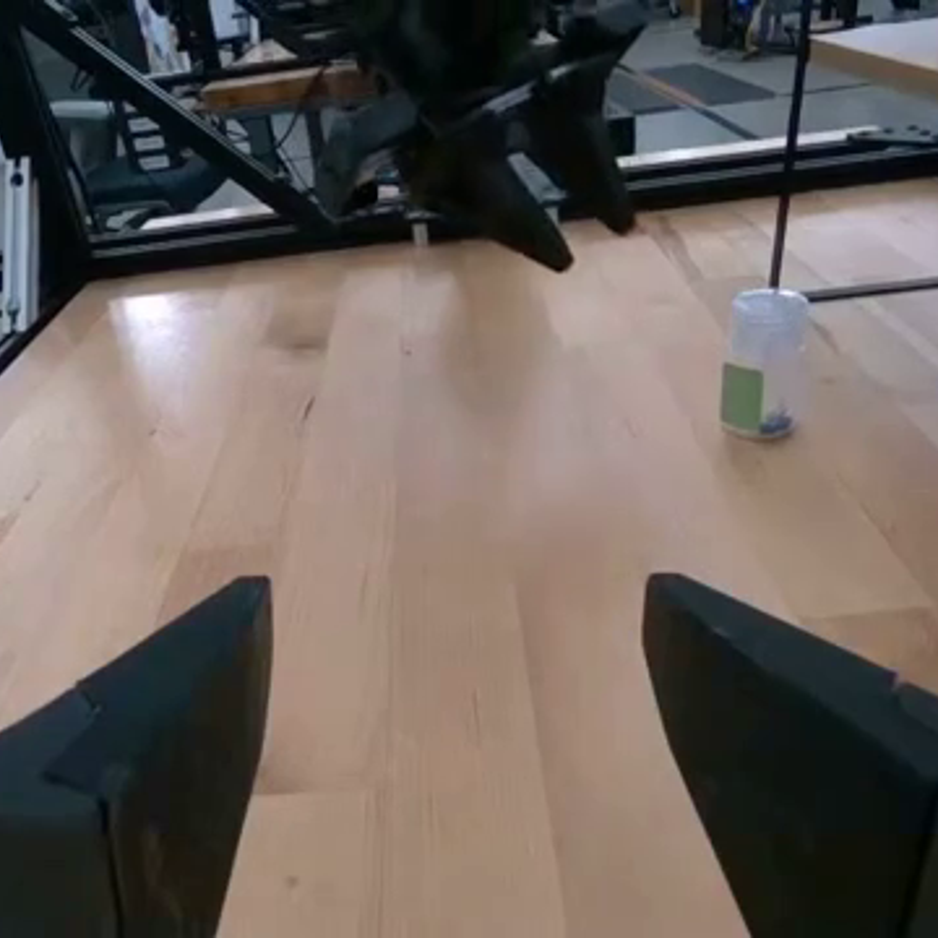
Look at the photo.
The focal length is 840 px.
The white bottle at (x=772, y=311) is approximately 0.03 m in width.
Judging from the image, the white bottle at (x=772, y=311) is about 0.07 m long.
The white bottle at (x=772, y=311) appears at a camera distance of 0.36 m.
